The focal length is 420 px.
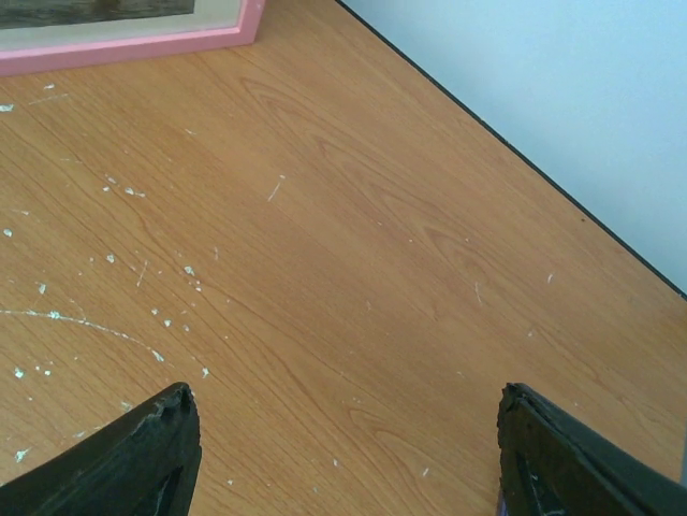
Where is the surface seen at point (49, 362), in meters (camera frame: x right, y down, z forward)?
(-0.190, 0.069, 0.269)

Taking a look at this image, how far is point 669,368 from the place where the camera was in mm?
471

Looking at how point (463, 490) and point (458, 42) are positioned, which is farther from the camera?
point (458, 42)

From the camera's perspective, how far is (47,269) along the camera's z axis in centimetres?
29.0

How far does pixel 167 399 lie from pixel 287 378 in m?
0.248

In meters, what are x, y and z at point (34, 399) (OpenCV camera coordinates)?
(-0.192, 0.089, 0.258)

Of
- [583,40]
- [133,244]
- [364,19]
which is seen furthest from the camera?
[364,19]

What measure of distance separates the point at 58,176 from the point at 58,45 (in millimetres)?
117

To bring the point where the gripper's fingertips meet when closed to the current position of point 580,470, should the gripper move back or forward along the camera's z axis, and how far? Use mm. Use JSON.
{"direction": "back", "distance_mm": 33}

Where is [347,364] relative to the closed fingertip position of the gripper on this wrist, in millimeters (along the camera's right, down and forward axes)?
(2, 55, 245)

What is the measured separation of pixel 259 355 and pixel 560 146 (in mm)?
447

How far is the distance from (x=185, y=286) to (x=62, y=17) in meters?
0.234

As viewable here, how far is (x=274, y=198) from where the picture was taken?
0.378m

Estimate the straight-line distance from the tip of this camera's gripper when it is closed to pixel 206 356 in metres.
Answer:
0.235

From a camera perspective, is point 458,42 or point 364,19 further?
point 364,19

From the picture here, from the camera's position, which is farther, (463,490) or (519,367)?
(519,367)

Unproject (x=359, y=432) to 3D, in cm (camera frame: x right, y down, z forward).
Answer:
(1.2, 13.5, 32.2)

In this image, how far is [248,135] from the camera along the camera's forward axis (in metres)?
0.396

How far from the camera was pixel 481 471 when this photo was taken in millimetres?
344

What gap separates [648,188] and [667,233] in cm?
7.1

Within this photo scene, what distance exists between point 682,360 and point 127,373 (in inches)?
22.81

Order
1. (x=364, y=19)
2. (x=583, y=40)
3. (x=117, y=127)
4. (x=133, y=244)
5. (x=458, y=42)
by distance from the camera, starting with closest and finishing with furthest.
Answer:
1. (x=133, y=244)
2. (x=117, y=127)
3. (x=583, y=40)
4. (x=458, y=42)
5. (x=364, y=19)

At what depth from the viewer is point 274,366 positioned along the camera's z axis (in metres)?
0.319

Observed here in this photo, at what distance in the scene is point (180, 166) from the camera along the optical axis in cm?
35.8

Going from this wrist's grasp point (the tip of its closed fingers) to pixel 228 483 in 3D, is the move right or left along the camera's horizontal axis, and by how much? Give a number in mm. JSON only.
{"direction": "left", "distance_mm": 78}

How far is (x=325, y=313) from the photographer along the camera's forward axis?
0.352 m

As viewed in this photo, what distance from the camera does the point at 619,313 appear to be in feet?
1.574
